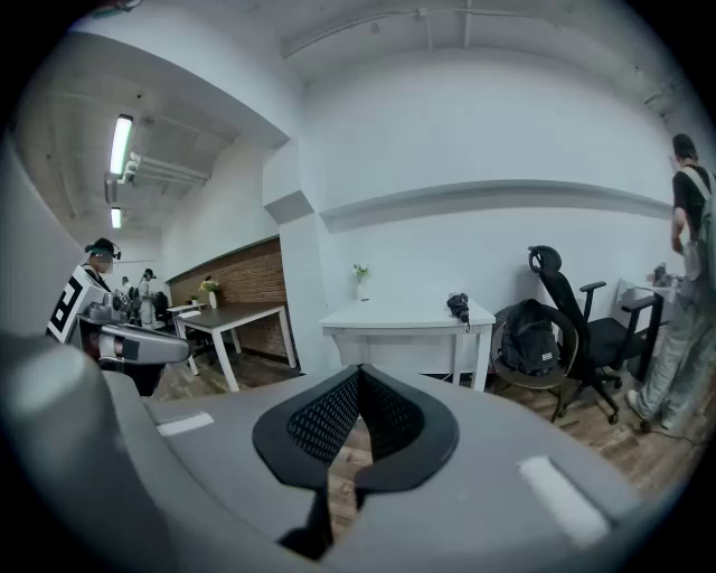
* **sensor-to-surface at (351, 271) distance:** 1350 millimetres
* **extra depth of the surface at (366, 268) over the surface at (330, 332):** 364 millimetres
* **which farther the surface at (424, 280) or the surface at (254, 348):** the surface at (254, 348)
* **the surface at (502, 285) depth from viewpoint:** 967 millimetres
